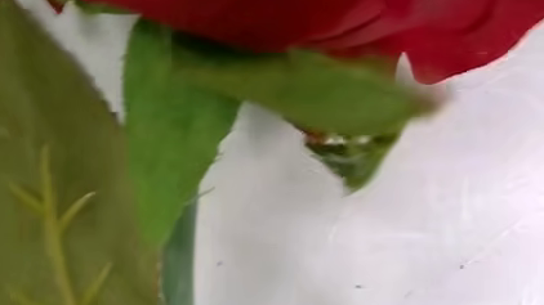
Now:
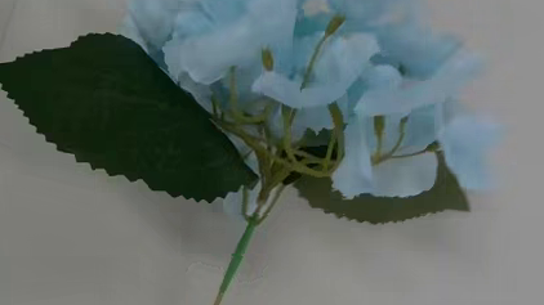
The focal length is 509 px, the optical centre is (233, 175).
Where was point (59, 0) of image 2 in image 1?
out of view
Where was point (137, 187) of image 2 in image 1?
out of view
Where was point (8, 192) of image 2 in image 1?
out of view
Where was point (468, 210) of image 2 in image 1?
out of view
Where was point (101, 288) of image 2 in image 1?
out of view
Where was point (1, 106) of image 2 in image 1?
out of view
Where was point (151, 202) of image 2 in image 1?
out of view
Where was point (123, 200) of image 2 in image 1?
out of view
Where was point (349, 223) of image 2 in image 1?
out of view
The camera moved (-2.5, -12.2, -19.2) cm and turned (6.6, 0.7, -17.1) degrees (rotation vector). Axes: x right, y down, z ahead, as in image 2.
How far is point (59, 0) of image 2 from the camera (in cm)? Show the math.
Same point in image 1: out of view, so can't triangulate
Depth by eye ≈ 26.2 cm
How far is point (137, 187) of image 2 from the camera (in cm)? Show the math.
Same point in image 1: out of view, so can't triangulate
Depth by eye ≈ 27.5 cm
